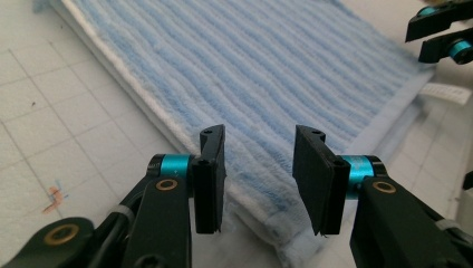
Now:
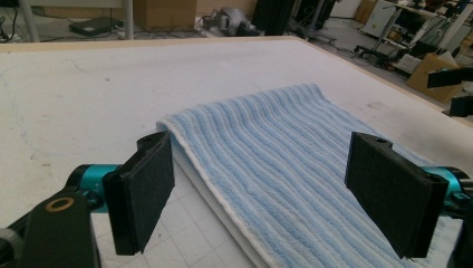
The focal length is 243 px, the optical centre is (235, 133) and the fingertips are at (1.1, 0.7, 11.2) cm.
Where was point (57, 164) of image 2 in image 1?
out of view
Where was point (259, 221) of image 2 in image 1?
[161, 78]
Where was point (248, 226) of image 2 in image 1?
[143, 82]
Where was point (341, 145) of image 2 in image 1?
[294, 16]
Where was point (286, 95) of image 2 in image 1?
out of view
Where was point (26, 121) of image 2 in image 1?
out of view
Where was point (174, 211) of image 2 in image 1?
[60, 78]
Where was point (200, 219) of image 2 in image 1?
[98, 87]
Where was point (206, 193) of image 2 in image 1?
[97, 53]
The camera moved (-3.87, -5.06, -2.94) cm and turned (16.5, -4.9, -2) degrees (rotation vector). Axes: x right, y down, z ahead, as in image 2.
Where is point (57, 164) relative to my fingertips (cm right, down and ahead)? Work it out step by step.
Match in image 1: out of view, so can't triangulate
Depth ≈ 18.4 cm
Right of the camera ≈ -13.7 cm
Down from the camera ≈ 2.4 cm
Offset = (right, down, depth) - fingertips = (-13.7, 2.4, 18.4) - (1.1, 0.7, 11.2) = (-14.8, 1.7, 7.2) cm
If I closed now, would that point be between the fingertips? no
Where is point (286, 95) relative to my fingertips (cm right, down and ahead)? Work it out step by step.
Match in image 1: out of view, so can't triangulate
Depth ≈ 33.9 cm
Right of the camera = (x - centre x) × depth / focal length = (286 - 235) × 33.9 / 243 = 7.1 cm
Down from the camera = (y - centre y) × depth / focal length = (95 - 133) × 33.9 / 243 = -5.3 cm
Offset = (right, down, depth) - fingertips = (7.1, -5.3, 33.9) - (1.1, 0.7, 11.2) = (6.0, -6.0, 22.7) cm
If I closed now, would that point be between the fingertips? no
